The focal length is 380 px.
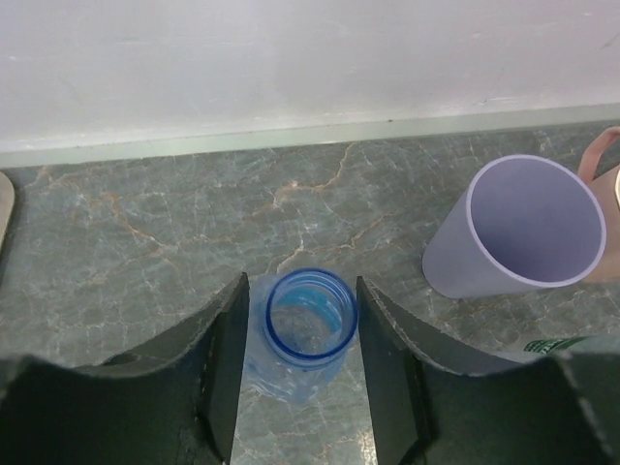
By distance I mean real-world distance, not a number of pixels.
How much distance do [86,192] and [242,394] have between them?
9.47 inches

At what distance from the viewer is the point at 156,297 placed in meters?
0.33

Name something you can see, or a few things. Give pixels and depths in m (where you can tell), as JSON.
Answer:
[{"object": "lilac cup", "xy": [522, 228], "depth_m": 0.285}, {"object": "blue-tinted bottle", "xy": [310, 315]}]

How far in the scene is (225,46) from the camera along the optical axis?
0.30m

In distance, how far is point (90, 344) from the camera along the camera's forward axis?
0.32 meters

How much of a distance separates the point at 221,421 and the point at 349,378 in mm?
237

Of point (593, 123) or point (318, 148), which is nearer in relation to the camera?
point (318, 148)

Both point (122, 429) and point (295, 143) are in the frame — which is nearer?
point (122, 429)

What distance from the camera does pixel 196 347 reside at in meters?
0.08

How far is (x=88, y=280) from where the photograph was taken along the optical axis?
13.17 inches

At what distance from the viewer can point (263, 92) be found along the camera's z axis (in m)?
0.36

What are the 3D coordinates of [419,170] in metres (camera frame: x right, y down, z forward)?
(0.114, -0.064, 0.385)

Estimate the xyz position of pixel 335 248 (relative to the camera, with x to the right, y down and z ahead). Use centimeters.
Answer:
(2.6, 1.4, 35.4)

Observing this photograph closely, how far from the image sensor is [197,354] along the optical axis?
80mm

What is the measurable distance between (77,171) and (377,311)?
14.49 inches

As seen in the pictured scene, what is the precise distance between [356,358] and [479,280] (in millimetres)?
126

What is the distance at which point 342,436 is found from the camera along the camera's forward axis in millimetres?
302

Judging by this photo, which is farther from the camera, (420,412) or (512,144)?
(512,144)
